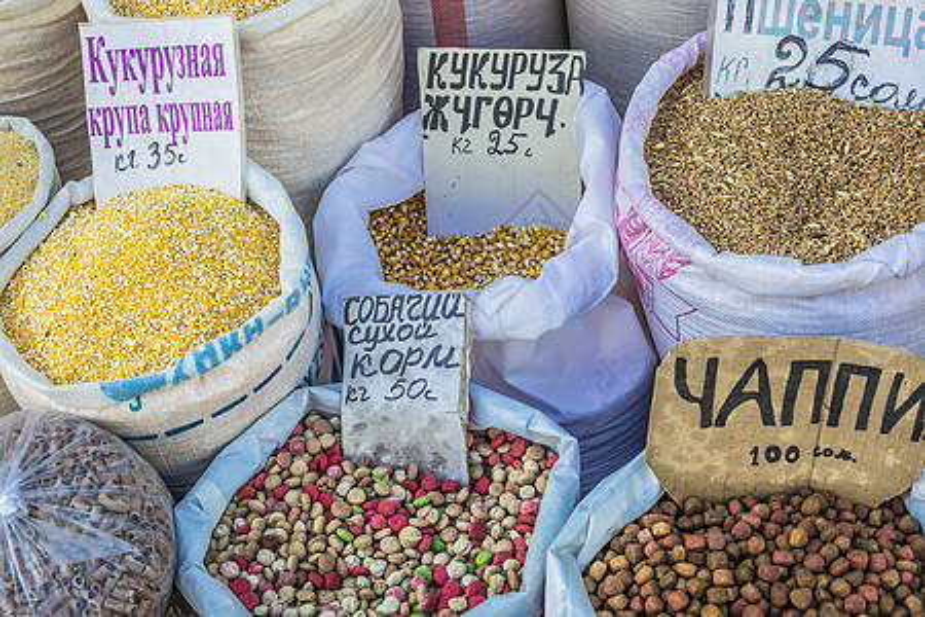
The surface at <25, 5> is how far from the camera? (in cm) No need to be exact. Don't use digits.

One hundred ninety-nine centimetres.

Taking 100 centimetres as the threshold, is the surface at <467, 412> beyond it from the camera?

Yes.

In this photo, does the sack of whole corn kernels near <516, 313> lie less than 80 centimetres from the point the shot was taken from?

No.

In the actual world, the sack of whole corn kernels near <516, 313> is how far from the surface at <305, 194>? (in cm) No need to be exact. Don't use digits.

Forty-two centimetres.

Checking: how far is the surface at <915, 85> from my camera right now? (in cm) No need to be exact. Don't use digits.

One hundred ninety-one centimetres.

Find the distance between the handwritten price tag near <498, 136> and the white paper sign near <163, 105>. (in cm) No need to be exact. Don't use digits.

Forty-six centimetres.

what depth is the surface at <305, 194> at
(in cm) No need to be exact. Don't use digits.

Two hundred nine centimetres.

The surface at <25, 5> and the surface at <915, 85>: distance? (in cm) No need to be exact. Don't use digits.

One hundred seventeen centimetres.

